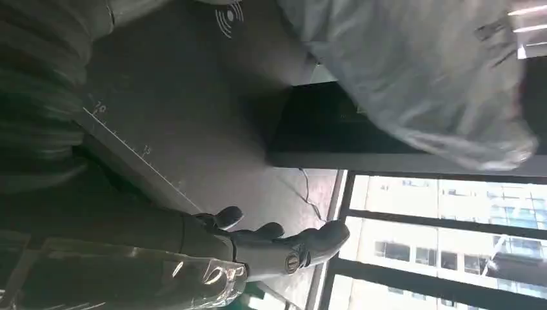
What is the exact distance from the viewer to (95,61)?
0.184 m

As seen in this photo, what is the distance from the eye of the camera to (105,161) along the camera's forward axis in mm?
199

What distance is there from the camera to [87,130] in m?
0.186
